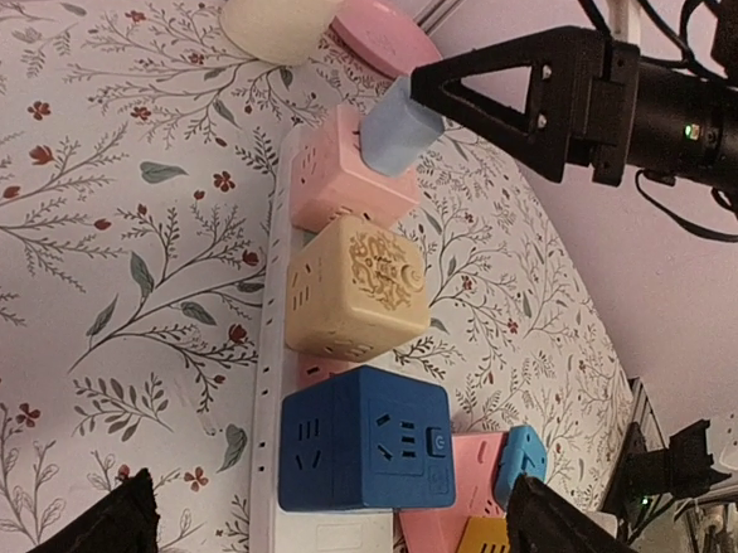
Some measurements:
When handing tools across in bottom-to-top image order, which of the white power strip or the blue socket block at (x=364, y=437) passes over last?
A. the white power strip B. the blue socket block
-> B.
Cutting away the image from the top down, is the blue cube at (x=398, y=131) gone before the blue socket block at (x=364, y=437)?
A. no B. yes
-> B.
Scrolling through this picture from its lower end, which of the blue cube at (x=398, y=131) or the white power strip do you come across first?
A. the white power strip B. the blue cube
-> A.
